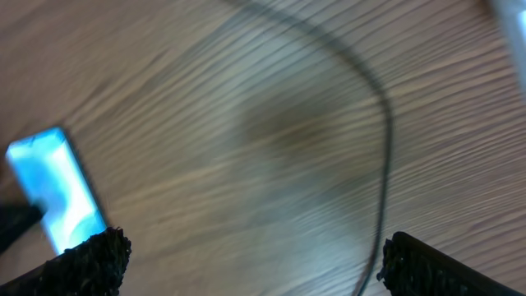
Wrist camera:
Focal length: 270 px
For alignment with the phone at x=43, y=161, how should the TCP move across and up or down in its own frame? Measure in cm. Shift 24.0 centimetres left and 6.4 centimetres down.
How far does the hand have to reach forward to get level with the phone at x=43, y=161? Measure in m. Around 0.183 metres to go.
